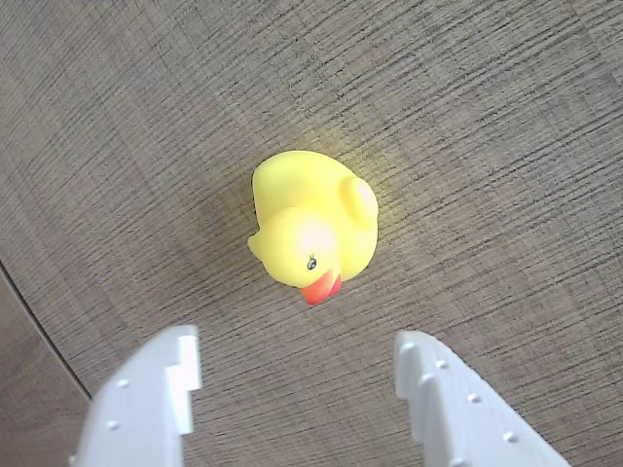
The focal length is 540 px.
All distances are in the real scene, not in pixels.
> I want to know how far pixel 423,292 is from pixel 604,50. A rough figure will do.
0.09 m
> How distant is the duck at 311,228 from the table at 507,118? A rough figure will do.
0.06 m
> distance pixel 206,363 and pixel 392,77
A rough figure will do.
0.13 m
